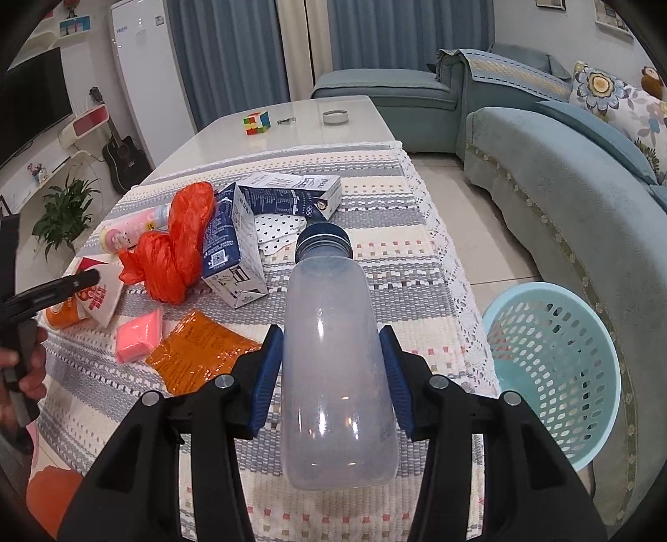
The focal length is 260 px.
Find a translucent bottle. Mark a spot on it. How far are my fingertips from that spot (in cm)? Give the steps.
Where the fingertips would meet: at (335, 341), depth ~ 12.9 cm
Translucent bottle: at (339, 439), depth ~ 8.2 cm
Forward = object depth - fingertip depth = 8.2 - 12.9 = -4.7 cm
Right of the fingertips ~ 0.1 cm
Down from the fingertips ~ 2.7 cm
Total distance = sqrt(forward**2 + right**2 + down**2) = sqrt((-4.7)**2 + 0.1**2 + 2.7**2) = 5.4 cm
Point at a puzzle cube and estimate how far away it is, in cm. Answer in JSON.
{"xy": [255, 123], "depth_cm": 60.5}
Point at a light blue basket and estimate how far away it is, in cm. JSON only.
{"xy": [545, 326], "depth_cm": 30.3}
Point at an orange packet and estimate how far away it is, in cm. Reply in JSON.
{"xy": [200, 350], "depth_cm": 18.7}
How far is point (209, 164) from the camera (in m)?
0.510
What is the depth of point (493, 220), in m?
0.862
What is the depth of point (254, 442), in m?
0.145
